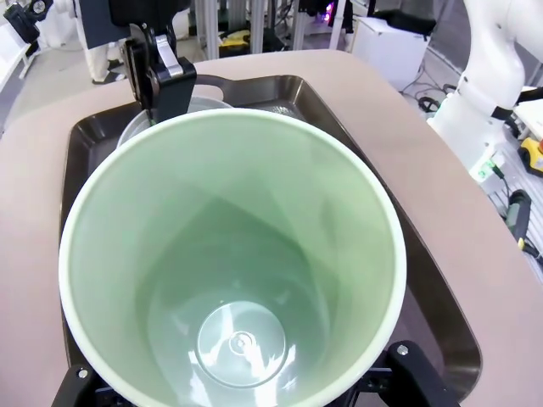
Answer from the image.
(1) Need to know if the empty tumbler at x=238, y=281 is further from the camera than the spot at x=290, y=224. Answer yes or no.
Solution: Yes.
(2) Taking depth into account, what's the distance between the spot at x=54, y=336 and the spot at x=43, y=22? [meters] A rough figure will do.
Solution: Approx. 3.22 m.
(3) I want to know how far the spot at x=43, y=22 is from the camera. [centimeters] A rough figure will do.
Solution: Approx. 196 cm.
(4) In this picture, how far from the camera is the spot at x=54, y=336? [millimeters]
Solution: Approx. 195 mm.
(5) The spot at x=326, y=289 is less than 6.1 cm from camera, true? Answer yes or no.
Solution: No.
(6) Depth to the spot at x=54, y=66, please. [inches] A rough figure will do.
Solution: Approx. 80 in.
